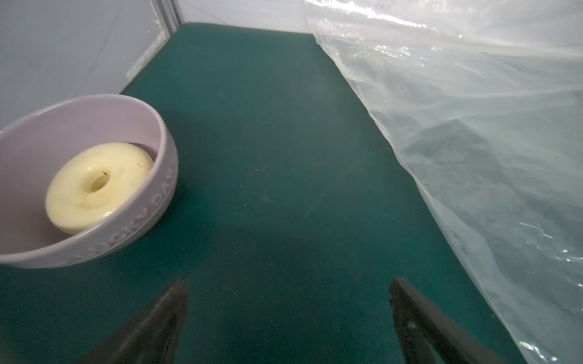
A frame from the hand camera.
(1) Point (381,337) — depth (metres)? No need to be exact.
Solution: The camera is 0.13 metres from point (381,337).
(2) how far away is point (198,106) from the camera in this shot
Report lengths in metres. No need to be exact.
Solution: Looks like 0.25 metres.
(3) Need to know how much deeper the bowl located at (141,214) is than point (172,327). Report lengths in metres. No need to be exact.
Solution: Close to 0.04 metres.
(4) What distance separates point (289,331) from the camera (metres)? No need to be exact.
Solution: Somewhere near 0.13 metres.
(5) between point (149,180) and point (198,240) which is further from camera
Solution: Point (198,240) is further.
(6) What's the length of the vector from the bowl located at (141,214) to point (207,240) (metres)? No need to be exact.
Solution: I'd say 0.05 metres.
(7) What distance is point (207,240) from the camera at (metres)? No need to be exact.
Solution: Point (207,240) sits about 0.16 metres away.
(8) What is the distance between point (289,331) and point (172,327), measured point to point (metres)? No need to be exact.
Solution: Looks like 0.08 metres.
